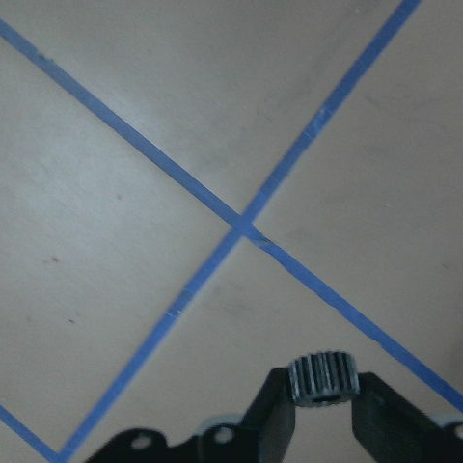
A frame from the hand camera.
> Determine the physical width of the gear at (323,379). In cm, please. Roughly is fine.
2
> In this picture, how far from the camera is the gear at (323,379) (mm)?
136
